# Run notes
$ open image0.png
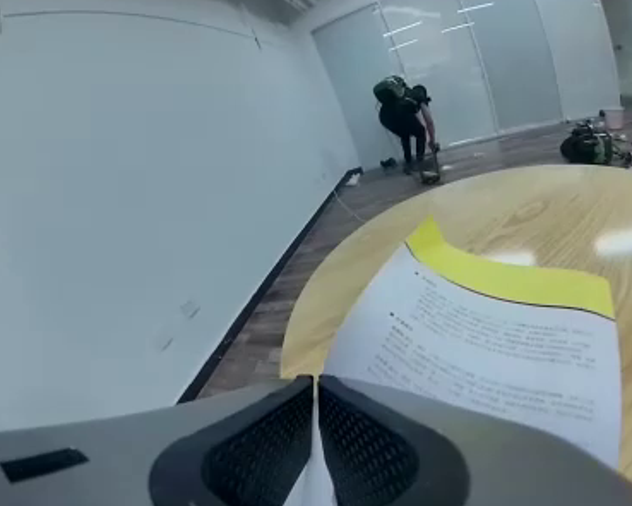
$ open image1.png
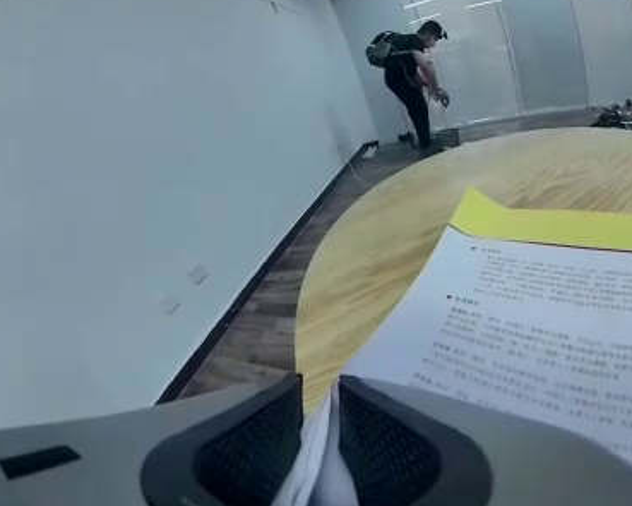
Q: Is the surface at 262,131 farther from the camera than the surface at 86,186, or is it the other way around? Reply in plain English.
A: It would be the surface at 262,131.
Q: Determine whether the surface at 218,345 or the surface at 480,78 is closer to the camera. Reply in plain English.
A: Should be the surface at 218,345.
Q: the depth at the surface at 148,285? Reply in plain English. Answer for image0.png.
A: The depth is 3.8 feet.
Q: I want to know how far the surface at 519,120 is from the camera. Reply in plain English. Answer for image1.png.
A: 9.0 feet, roughly.
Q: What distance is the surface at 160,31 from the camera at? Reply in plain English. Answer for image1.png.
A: Somewhere near 3.7 feet.
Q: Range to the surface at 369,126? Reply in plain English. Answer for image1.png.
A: It's 12.4 feet away.
